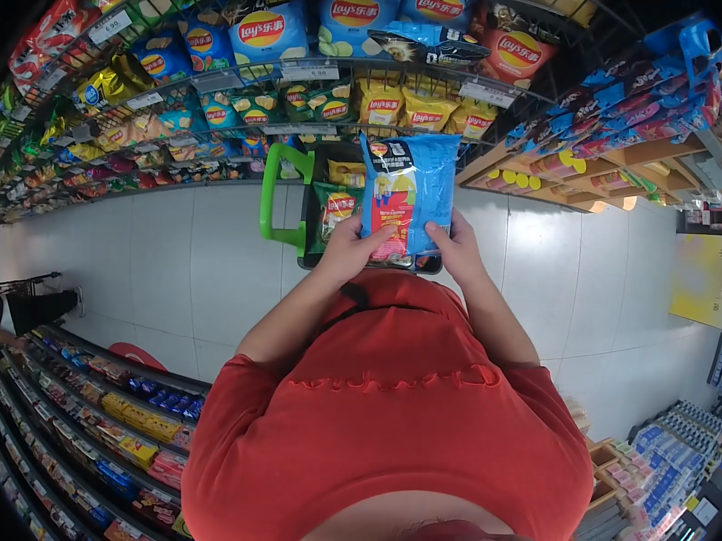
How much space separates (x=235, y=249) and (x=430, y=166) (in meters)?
1.277

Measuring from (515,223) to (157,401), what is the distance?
7.372 ft

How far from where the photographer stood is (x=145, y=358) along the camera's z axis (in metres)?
1.415

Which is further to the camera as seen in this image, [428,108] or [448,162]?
[428,108]

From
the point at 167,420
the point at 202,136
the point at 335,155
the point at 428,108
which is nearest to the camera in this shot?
the point at 428,108

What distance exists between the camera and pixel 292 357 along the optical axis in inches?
14.13

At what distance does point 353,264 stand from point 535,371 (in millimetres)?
325

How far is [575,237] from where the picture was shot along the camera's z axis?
1343mm

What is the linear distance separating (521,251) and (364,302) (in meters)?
1.330

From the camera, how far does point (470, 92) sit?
1.259 ft

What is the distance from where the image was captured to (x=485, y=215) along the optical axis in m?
1.365

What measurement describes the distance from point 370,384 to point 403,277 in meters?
0.240

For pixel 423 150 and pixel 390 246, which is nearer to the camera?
pixel 423 150

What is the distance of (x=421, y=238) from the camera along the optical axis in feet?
1.339

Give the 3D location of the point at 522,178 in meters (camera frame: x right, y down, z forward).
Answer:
(0.715, -0.416, 1.037)

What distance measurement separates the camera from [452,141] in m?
0.352

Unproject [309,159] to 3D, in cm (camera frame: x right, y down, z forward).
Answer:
(-14.4, -31.0, 72.7)

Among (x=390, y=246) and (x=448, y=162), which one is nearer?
(x=448, y=162)

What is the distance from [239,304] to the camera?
4.655 feet

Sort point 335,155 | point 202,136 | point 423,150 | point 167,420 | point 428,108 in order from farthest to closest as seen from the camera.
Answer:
point 167,420, point 335,155, point 202,136, point 428,108, point 423,150

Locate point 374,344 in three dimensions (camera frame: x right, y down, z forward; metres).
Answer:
(0.015, 0.084, 0.309)

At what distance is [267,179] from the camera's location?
53.6 centimetres

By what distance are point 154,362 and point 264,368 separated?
1.701 metres
